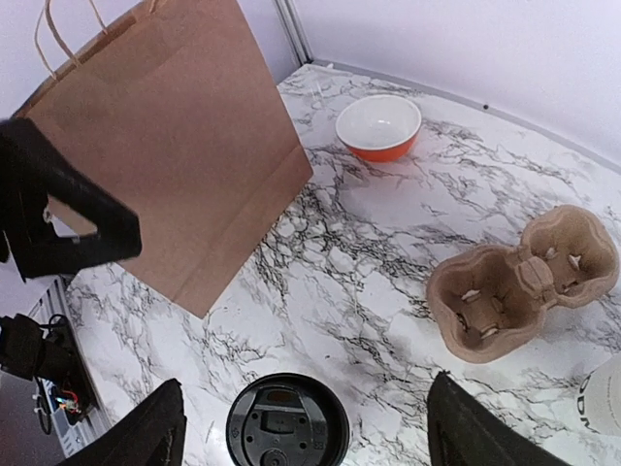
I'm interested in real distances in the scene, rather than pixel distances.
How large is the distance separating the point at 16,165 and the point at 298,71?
2.220 feet

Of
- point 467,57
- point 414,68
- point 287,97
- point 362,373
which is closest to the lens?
point 362,373

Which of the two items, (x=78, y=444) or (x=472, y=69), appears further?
(x=472, y=69)

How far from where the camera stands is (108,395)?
0.379 meters

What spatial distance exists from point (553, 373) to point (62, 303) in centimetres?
75.5

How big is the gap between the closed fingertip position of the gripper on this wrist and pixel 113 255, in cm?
8.3

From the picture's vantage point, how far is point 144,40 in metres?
0.222

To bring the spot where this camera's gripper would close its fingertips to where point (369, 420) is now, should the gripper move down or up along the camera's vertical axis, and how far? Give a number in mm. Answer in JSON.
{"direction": "down", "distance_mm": 131}

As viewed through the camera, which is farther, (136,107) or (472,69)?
(472,69)

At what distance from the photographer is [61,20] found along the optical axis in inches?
14.33

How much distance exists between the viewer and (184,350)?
1.266ft

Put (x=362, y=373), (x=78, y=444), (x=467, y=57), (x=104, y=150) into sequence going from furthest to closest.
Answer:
(x=467, y=57), (x=78, y=444), (x=362, y=373), (x=104, y=150)

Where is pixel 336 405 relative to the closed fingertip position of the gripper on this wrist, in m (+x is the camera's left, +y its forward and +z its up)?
(-0.021, 0.109, -0.065)

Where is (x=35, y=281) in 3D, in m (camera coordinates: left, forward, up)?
(0.556, 0.538, -0.106)

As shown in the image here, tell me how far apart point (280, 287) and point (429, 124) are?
1.071 ft

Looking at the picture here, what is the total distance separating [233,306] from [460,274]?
0.265 meters

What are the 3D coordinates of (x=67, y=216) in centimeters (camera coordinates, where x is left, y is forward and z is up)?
(19.2, 22.8, 1.2)

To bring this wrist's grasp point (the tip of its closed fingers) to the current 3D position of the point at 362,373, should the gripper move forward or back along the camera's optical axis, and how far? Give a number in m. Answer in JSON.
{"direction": "forward", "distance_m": 0.218}

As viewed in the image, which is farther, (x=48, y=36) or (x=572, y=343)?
(x=48, y=36)

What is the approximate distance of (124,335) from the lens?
42.9 cm

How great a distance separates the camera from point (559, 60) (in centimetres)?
31.6

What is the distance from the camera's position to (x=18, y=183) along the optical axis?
0.319 ft

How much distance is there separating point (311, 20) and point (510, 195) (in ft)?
1.742

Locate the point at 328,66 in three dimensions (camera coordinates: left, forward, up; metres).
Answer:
(-0.056, 0.666, 0.354)

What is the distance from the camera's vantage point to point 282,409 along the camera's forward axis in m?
0.202

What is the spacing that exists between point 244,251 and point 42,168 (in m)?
0.337

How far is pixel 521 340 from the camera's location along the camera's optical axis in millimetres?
235
